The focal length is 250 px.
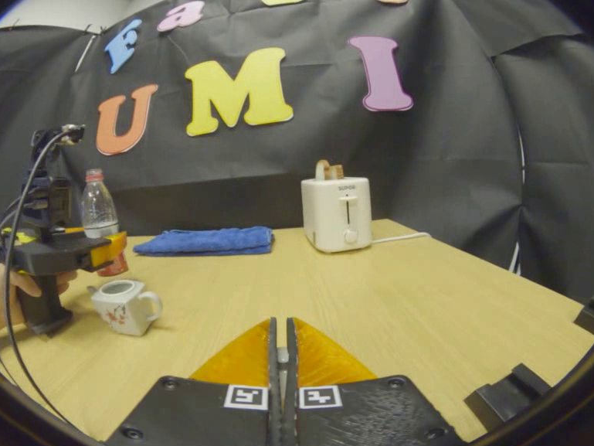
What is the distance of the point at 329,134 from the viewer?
0.668 m

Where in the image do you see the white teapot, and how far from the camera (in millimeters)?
(125,306), 195 millimeters

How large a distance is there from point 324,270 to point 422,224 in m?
0.447

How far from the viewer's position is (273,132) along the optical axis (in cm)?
69.4

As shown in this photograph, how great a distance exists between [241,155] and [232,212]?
201 millimetres

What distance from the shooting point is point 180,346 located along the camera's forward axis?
8.27 inches

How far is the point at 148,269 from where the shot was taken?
0.449 meters

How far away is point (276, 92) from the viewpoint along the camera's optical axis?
2.183 feet

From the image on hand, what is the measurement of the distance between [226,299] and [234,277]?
8.9 centimetres

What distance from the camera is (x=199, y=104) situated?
0.708 metres

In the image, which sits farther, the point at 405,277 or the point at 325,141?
the point at 325,141

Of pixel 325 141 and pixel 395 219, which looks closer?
pixel 325 141

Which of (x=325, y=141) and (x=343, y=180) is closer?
(x=343, y=180)

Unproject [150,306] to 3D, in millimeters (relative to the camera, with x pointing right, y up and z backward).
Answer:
(-169, -114, -238)

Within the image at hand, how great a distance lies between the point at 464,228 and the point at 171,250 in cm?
82.9

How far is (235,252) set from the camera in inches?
21.43

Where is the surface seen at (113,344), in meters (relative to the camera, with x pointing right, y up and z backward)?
(-0.201, -0.160, -0.188)

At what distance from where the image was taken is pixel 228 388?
0.069 metres
